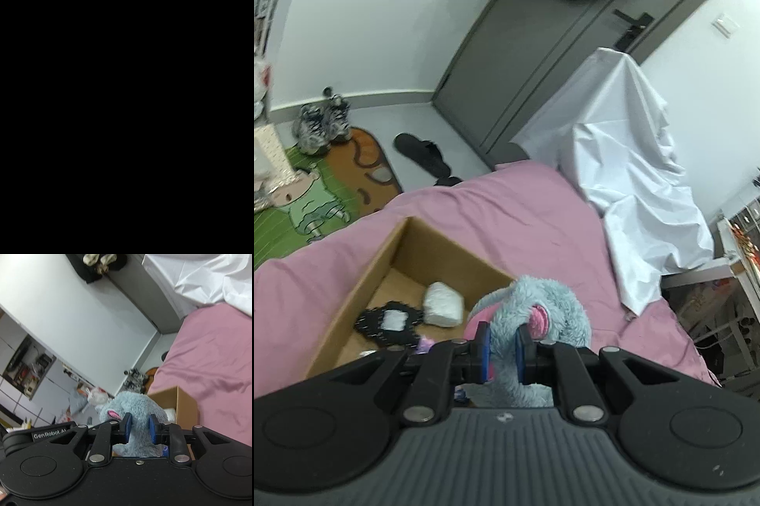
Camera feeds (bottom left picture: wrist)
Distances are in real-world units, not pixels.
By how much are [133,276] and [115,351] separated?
74.3 cm

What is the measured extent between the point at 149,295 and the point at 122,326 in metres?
0.406

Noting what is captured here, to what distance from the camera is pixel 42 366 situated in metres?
2.178

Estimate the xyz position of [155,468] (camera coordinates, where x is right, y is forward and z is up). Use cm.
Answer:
(1.1, 5.0, -3.6)

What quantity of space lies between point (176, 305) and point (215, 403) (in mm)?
625

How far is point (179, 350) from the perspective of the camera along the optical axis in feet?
1.466

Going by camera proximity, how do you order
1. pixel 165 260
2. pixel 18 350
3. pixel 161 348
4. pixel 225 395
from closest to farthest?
pixel 225 395 → pixel 165 260 → pixel 161 348 → pixel 18 350

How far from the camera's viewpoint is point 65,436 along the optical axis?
79mm

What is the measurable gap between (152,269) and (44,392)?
7.309ft

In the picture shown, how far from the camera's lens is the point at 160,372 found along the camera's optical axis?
462 mm

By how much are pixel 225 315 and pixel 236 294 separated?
0.122m

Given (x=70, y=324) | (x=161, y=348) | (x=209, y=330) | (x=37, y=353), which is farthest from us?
(x=37, y=353)

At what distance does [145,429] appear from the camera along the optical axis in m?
0.130

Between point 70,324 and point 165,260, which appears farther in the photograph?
point 70,324

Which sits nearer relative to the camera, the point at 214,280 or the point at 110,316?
the point at 214,280

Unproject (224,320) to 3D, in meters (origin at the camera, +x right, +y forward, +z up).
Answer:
(0.304, 0.352, 0.190)

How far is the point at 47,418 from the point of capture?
249.8 centimetres

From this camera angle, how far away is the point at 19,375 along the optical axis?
215.6cm

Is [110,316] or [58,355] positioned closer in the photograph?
[58,355]

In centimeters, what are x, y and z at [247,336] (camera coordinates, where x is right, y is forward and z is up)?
(30.8, 26.1, 11.5)

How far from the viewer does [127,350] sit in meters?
1.432

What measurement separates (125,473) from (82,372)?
1265mm

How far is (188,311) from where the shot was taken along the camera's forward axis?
0.661 m
